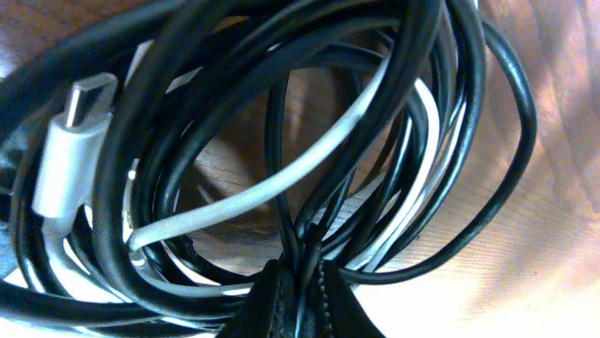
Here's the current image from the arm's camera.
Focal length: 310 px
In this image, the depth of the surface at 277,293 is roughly 7 centimeters.
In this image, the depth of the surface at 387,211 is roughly 12 centimeters.
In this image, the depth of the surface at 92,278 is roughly 8 centimeters.
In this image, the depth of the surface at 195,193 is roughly 9 centimeters.
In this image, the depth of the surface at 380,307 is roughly 22 centimeters.
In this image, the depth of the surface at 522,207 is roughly 22 centimeters.
